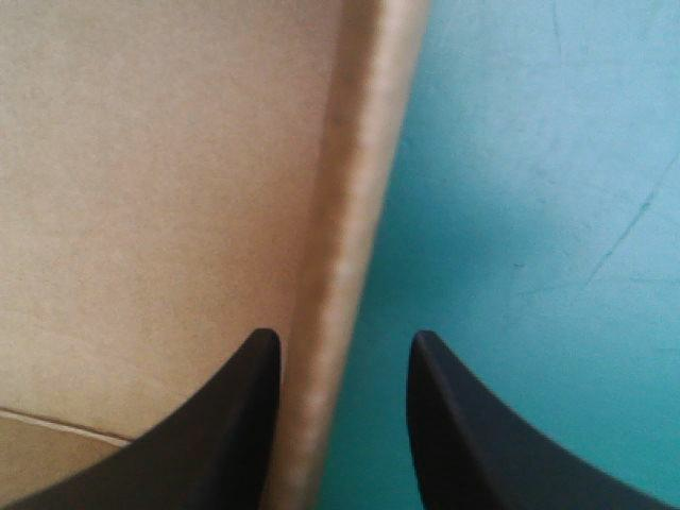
gap fingertips the teal-green cover near (527, 243):
64 mm
